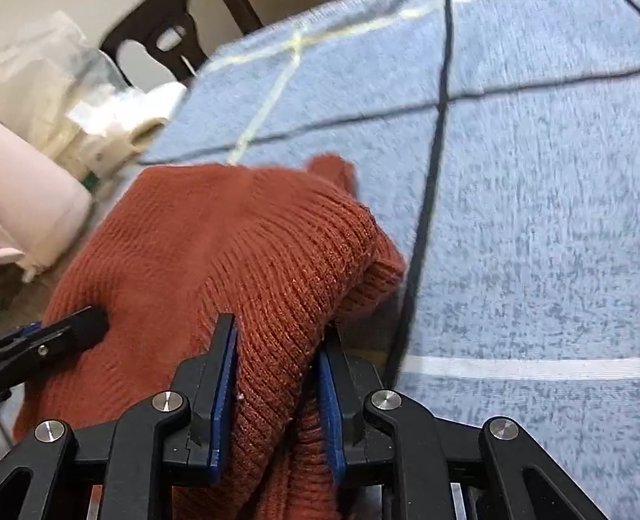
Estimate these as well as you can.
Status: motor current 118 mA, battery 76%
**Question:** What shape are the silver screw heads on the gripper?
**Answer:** Round

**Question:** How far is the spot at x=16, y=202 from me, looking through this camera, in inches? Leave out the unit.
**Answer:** 14.3

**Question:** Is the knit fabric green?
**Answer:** No, it is a rust-red colour.

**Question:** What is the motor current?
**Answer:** The motor current is 118 mA.

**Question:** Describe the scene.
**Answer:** A black gripper with blue-edged fingers is at a bunched-up rust-red ribbed knit on a blue cloth surface. The cloth is crossed by dark, white and pale yellow lines. In the upper left are a pale pink rounded object, some clear plastic and part of a dark chair-like piece with cutouts.

